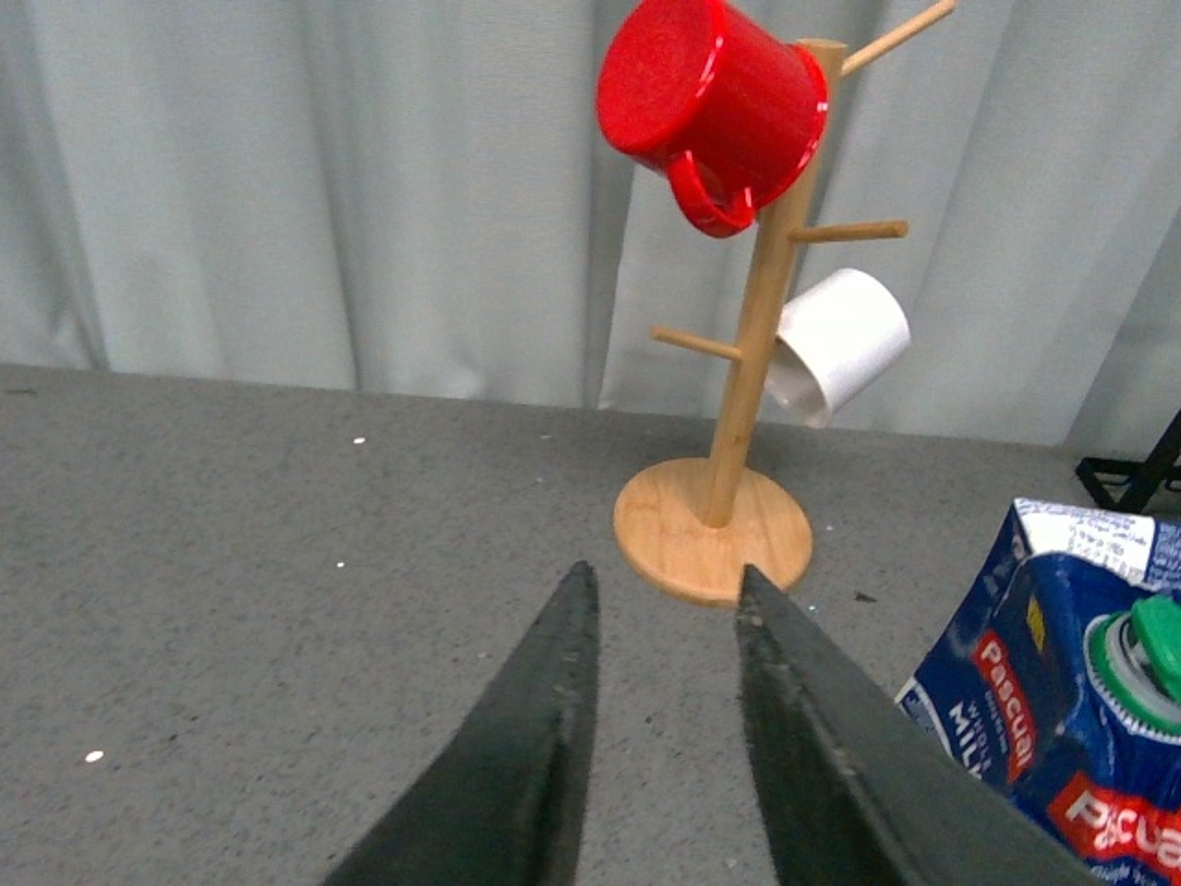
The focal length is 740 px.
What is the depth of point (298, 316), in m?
0.566
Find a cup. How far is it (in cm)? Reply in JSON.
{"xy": [711, 102], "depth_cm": 27.1}
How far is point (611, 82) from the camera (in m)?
0.300
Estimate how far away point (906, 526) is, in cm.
51.8
